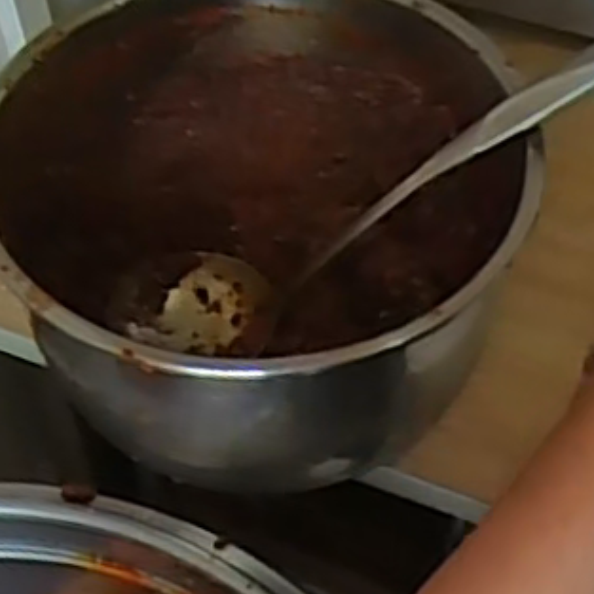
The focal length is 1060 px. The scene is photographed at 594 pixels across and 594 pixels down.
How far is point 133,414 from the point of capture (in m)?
0.511

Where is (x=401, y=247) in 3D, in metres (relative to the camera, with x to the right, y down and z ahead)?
(0.058, -0.027, 0.587)

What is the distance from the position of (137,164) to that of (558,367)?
28.6 centimetres

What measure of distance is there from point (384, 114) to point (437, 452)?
210mm

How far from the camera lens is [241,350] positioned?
0.612 metres

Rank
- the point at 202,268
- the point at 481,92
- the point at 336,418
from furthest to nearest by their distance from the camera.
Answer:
the point at 202,268, the point at 481,92, the point at 336,418

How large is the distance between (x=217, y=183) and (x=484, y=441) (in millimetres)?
233

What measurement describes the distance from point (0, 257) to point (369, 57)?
0.274m

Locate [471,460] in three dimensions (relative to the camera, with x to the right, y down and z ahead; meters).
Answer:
(0.096, 0.089, 0.577)

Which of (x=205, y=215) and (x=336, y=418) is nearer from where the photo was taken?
(x=336, y=418)

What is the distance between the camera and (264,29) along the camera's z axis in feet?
2.123

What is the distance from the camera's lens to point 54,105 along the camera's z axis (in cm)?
59.6

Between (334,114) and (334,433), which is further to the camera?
(334,114)

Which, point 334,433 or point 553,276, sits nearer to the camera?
point 334,433

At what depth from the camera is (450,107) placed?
60.8cm

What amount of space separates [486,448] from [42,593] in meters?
0.281

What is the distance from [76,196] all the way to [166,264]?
0.067 m

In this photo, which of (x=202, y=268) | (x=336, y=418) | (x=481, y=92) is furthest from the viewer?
(x=202, y=268)

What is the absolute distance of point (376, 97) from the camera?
65.2 cm

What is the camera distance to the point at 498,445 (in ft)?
1.886

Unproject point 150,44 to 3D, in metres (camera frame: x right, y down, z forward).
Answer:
(-0.087, -0.150, 0.635)

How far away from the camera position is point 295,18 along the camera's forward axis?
0.639 metres

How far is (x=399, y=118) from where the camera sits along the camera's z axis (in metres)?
0.648
